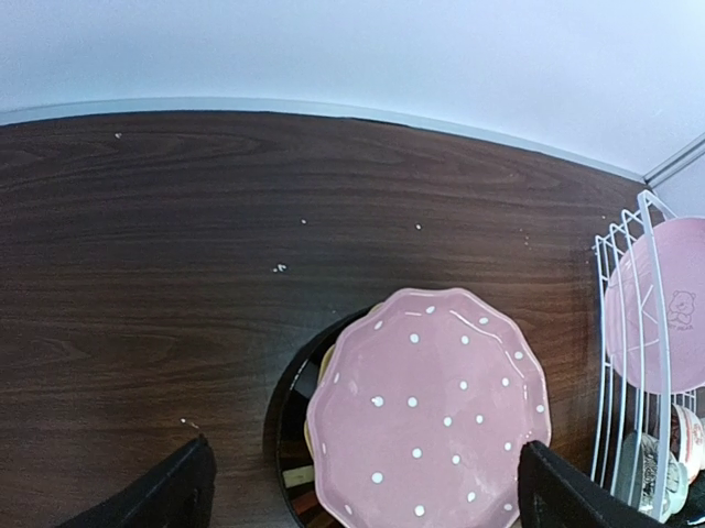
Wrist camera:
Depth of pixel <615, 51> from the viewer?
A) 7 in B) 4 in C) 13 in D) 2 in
C) 13 in

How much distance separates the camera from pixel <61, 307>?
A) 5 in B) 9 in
B) 9 in

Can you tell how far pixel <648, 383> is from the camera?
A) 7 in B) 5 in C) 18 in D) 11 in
D) 11 in

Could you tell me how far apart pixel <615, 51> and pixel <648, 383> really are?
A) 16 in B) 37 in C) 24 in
A) 16 in

